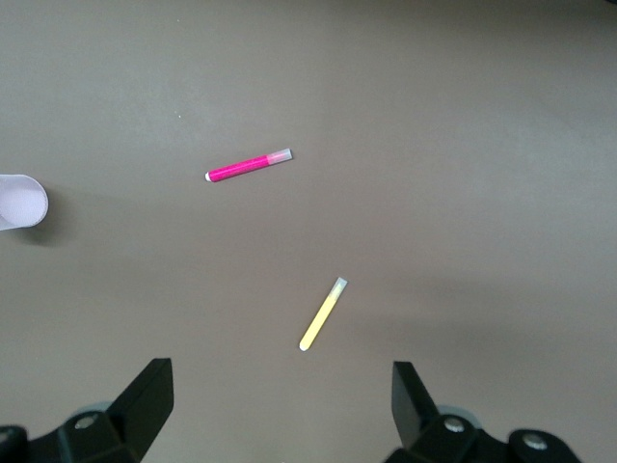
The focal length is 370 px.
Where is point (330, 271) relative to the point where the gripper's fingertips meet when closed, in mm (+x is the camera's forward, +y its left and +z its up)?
(420, -41, 0)

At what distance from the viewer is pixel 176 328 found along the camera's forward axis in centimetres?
60.1

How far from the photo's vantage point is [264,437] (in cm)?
62.5

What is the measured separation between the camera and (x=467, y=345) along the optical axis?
0.60 meters

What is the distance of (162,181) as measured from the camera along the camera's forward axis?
0.57 meters

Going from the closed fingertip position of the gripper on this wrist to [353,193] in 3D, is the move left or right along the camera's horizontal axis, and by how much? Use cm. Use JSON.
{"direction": "right", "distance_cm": 7.5}

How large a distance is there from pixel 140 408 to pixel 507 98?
0.60 meters

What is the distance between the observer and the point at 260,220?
0.57 m

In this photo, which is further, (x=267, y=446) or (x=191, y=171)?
(x=267, y=446)

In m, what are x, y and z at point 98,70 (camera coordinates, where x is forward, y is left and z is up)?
(0.548, 0.315, 0.241)

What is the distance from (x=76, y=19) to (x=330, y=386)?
2.226 ft

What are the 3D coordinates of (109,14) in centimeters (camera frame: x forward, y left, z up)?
(53.7, 29.3, 31.7)

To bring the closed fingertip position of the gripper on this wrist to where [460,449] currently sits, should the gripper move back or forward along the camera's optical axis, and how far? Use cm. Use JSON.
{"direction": "back", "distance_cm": 6.9}

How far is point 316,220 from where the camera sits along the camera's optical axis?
22.57 inches

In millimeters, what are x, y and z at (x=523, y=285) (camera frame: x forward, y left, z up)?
(580, -333, -81)

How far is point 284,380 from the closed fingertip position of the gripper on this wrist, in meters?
0.48

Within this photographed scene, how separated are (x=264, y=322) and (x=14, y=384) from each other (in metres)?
0.43

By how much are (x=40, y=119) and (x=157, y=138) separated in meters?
0.18

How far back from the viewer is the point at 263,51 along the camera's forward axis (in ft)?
1.77

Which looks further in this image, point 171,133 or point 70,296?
point 70,296

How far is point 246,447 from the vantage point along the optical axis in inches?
24.73

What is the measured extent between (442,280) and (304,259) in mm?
218

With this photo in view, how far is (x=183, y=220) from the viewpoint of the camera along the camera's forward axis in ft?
1.89

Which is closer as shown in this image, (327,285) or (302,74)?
(302,74)

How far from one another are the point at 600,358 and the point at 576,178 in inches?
11.51
